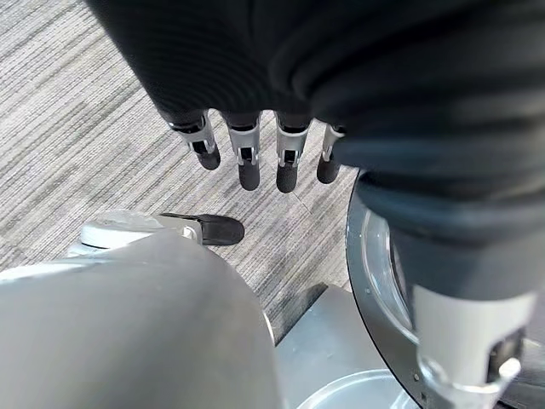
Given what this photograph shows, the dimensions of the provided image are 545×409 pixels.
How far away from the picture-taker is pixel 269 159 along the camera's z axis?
1.932ft

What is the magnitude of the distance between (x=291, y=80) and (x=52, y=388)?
0.469ft

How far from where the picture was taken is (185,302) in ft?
0.565

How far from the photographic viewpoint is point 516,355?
7.3 centimetres

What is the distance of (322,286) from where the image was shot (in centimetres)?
65.6

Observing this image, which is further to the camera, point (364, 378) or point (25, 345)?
point (364, 378)

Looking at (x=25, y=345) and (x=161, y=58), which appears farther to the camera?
(x=25, y=345)

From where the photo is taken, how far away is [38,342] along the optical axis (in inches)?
4.73

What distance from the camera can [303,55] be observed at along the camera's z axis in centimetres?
5.5

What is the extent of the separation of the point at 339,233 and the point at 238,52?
0.632 meters

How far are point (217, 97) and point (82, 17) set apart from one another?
61.3 cm

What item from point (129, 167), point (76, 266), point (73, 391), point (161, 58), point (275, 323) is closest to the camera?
point (161, 58)

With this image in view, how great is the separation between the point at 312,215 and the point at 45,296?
53.6cm

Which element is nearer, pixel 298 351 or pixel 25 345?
pixel 25 345

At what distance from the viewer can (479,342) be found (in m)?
0.070

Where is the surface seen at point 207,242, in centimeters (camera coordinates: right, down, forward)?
(-14.5, 4.3, 54.0)

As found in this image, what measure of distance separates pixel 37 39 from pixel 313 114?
2.104ft

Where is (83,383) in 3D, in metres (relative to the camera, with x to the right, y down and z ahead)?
(-0.081, 0.067, 0.110)

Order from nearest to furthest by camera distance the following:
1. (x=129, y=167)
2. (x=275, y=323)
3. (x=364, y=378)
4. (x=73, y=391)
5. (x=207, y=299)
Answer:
(x=73, y=391), (x=207, y=299), (x=364, y=378), (x=129, y=167), (x=275, y=323)

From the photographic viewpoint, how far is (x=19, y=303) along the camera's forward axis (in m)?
0.139

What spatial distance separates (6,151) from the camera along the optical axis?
44.2cm

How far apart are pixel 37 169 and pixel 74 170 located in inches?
2.17

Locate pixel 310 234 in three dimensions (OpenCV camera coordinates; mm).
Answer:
(77, 33, 638)
